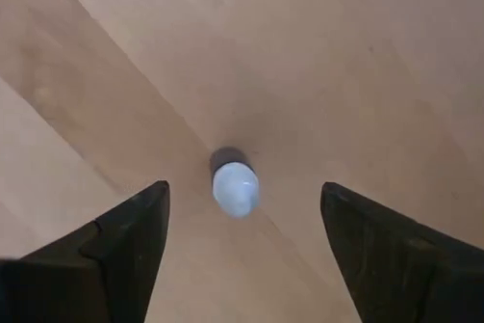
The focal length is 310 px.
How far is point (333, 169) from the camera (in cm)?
15.7
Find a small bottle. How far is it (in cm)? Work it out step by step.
Location: (234, 176)
Endpoints: (213, 184), (257, 180)
Size in the image = sqrt((257 - 213)^2 + (184 - 180)^2) = 44 px
True size ≈ 1.8 cm
Depth = focal length * true size / size in the image = 310 * 1.8 / 44 = 12.7 cm
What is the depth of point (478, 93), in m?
0.149
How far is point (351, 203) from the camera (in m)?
0.090
